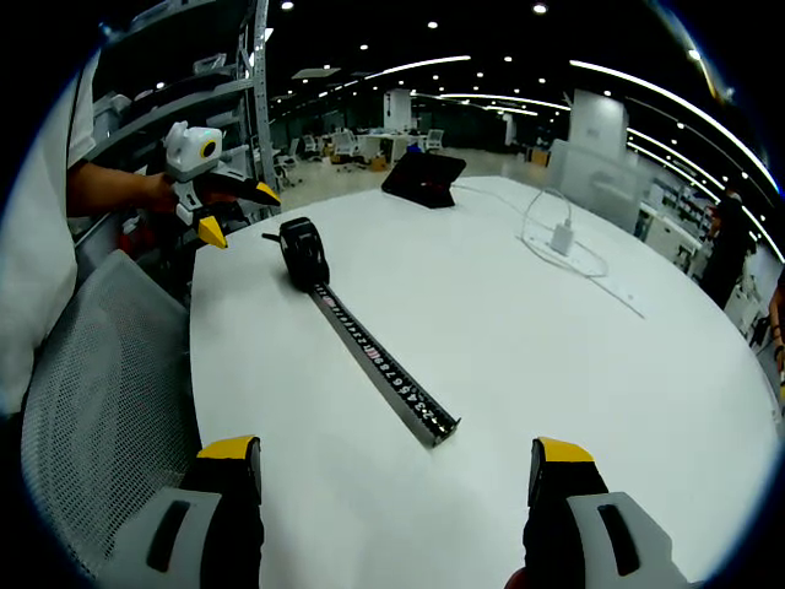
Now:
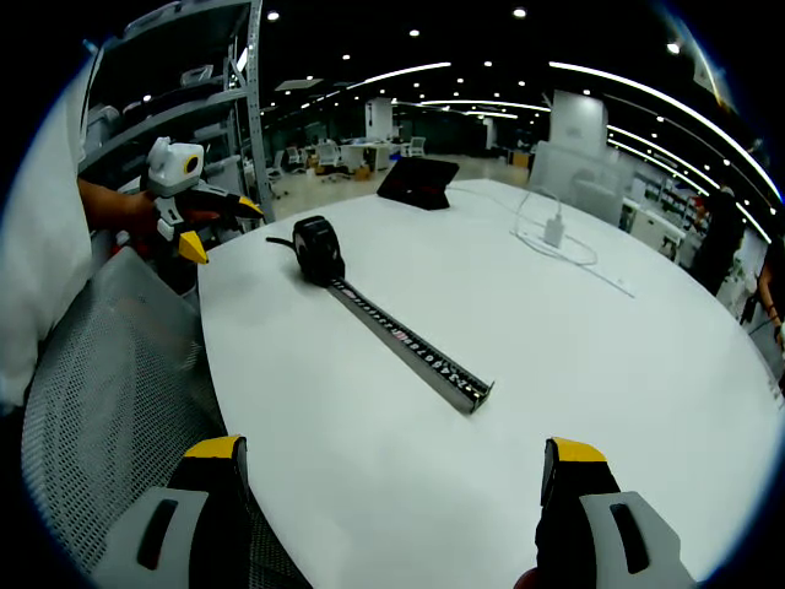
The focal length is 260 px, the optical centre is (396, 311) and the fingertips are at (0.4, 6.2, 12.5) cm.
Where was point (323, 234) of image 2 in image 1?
[305, 239]
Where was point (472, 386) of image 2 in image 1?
[438, 418]
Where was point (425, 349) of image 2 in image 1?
[395, 370]
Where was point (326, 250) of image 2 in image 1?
[308, 255]
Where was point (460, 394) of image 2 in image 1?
[424, 427]
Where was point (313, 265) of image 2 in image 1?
[296, 269]
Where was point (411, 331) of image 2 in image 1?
[384, 349]
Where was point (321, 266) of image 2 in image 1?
[305, 271]
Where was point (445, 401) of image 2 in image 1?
[410, 432]
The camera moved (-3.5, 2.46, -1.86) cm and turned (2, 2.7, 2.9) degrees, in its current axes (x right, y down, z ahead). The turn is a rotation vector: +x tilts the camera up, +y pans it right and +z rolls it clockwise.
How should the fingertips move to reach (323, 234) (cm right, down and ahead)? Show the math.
Match in image 1: (305, 239)
Lens distortion: too large to triangulate
Depth ≈ 31.0 cm
Right of the camera ≈ -9.3 cm
Down from the camera ≈ -9.7 cm
From the fingertips = (right, down, depth) - fingertips = (-9.3, -9.7, 31.0) - (0.4, 6.2, 12.5) = (-9.7, -15.9, 18.5) cm
Would closing now pinch that exact spot? no
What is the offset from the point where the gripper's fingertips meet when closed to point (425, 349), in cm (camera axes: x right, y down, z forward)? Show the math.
Match in image 1: (395, 370)
Lens distortion: small
Corrected for the turn = (395, 370) rotated by (-2, -2.7, -2.9) degrees = (386, 380)
Shift in x = 386 - 425 = -39 px
Pixels from centre = 386 - 396 = -10 px
Depth = (focal length * move right - pixels from centre * move ahead) / shift = (260 * (-3.5) - (-10) * (-1.86)) / (-39) = (-910 - 18.6) / (-39) = -928.6 / (-39) = 23.8 cm
Right of the camera = (x - centre x) * depth / focal length = (425 - 396) * 23.8 / 260 = 2.7 cm
Down from the camera = (y - centre y) * depth / focal length = (349 - 311) * 23.8 / 260 = 3.5 cm
From the fingertips = (right, down, depth) - fingertips = (2.7, 3.5, 23.8) - (0.4, 6.2, 12.5) = (2.3, -2.7, 11.3) cm
Would closing now pinch that exact spot? no
